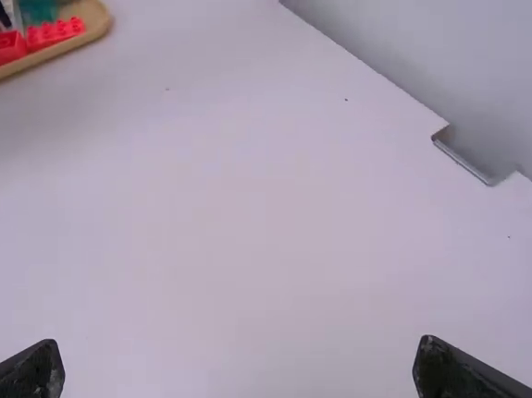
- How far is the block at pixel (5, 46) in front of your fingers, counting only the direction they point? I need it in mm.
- around 344mm
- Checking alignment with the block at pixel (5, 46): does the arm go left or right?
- left
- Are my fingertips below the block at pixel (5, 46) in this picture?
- yes
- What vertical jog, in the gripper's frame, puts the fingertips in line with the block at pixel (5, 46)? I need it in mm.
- up 78mm
